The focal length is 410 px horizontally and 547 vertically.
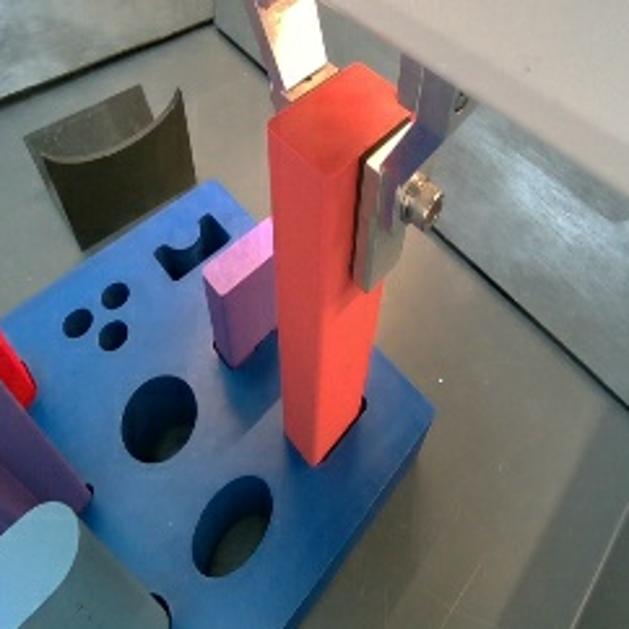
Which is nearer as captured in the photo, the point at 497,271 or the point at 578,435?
the point at 578,435

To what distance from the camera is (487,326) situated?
341 mm

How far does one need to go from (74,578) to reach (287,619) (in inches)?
4.40

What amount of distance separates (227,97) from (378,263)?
1.383 feet

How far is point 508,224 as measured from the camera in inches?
14.07

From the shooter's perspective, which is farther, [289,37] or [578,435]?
[578,435]

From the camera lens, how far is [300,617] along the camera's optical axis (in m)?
0.21

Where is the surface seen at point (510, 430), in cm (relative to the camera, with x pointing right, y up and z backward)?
(14.4, -6.4, -29.6)

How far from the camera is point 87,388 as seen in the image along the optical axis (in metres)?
0.24

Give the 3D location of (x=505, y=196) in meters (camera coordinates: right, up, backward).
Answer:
(0.170, 0.079, -0.360)

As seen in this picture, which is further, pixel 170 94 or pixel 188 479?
pixel 170 94

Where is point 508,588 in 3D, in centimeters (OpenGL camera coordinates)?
(11.8, -12.6, -24.6)

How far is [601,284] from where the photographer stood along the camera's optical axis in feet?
1.05

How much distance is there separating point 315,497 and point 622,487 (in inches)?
8.71

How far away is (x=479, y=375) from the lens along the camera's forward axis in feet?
1.04

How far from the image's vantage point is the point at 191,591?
19.4 cm

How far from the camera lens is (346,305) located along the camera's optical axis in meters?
0.15

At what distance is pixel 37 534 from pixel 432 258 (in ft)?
1.10

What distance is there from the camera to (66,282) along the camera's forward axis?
11.12 inches

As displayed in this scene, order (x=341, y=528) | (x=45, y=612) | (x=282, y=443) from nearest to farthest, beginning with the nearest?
(x=45, y=612) → (x=341, y=528) → (x=282, y=443)

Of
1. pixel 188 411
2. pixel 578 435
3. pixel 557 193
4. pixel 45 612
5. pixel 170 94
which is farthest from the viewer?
pixel 170 94

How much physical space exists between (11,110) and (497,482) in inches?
22.64

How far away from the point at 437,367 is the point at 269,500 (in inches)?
6.22
